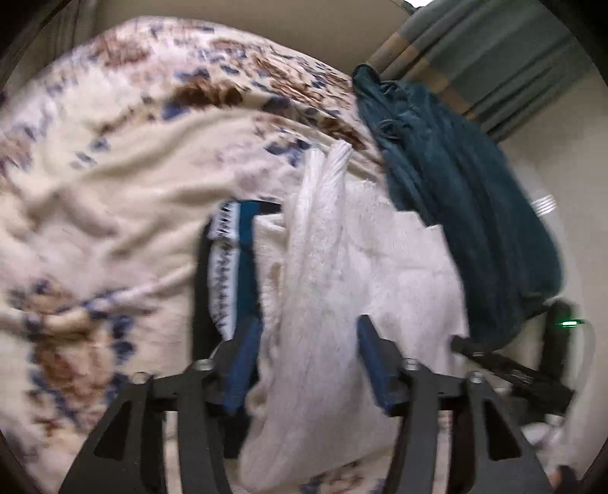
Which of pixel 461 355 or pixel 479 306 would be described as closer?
pixel 461 355

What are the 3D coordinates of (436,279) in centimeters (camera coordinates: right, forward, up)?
(11.6, 18.0, -1.8)

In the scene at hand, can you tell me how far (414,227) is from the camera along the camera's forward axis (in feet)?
0.666

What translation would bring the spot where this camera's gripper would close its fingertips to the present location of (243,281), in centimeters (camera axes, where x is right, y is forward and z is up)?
(-3.8, 1.0, 2.0)

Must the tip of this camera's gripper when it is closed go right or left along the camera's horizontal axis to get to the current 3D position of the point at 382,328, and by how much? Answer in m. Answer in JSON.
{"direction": "right", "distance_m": 0.050}

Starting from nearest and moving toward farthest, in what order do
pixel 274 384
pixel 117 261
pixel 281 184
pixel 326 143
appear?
pixel 274 384
pixel 117 261
pixel 281 184
pixel 326 143

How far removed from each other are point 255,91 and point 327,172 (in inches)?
12.96

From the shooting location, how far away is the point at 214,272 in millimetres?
150

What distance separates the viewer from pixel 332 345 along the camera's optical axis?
4.24 inches

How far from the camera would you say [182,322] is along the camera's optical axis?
194 mm

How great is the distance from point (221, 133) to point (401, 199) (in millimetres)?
348

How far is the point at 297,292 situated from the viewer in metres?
0.111

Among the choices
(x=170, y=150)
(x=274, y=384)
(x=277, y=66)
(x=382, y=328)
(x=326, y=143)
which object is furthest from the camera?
(x=277, y=66)

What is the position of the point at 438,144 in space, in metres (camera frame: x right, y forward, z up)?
(0.323, 0.445, 0.274)

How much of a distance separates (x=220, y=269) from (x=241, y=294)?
24mm

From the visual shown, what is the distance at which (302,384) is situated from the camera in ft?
0.316

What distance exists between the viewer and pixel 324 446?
0.093 m

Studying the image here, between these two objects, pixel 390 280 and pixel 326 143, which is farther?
pixel 326 143

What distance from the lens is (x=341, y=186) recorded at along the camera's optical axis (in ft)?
0.459

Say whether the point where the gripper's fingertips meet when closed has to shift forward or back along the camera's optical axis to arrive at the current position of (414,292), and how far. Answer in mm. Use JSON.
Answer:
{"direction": "forward", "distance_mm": 31}

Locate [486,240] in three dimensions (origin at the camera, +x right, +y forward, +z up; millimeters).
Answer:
(375, 369, 36)

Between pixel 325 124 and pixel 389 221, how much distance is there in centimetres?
34.0

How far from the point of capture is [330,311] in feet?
0.368

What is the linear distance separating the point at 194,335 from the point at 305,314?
0.121m

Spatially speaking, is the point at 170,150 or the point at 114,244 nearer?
the point at 114,244

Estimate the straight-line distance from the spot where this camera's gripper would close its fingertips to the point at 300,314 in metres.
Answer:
0.027

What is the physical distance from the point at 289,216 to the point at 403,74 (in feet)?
3.572
